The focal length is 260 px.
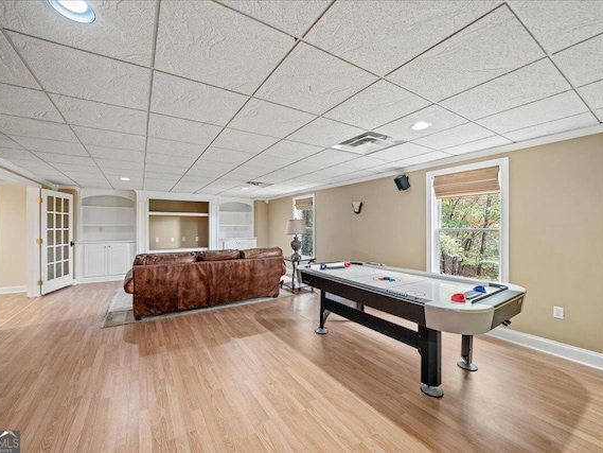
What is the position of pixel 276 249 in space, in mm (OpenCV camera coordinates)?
(-494, 442, 4835)

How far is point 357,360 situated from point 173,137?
9.67 ft

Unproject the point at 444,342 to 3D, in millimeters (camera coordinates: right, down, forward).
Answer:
(1642, 1334, 3027)

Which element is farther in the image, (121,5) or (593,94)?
(593,94)

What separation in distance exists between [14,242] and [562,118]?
8.36 m

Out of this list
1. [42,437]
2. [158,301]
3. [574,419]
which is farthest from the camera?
[158,301]

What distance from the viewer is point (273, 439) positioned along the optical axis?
5.23 feet

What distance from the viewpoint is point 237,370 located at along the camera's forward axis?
2.34 m

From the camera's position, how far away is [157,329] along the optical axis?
3.24 m

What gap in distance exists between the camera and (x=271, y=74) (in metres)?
1.56

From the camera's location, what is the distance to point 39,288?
453 cm

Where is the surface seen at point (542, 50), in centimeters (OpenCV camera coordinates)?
(128, -94, 142)

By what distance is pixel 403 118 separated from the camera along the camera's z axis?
2254 millimetres

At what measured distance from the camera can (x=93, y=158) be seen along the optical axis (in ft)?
10.9

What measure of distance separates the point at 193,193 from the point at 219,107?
18.1 feet

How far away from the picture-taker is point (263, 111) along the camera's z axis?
81.3 inches

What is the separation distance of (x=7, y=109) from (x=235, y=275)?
10.2 feet

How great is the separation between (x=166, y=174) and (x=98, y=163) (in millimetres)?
1010

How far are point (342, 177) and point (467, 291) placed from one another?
3.11 metres

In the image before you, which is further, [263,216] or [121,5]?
[263,216]

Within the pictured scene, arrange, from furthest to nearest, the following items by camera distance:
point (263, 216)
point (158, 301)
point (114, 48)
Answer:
point (263, 216) → point (158, 301) → point (114, 48)

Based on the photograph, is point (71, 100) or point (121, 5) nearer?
point (121, 5)

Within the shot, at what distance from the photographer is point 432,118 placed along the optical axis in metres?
2.27
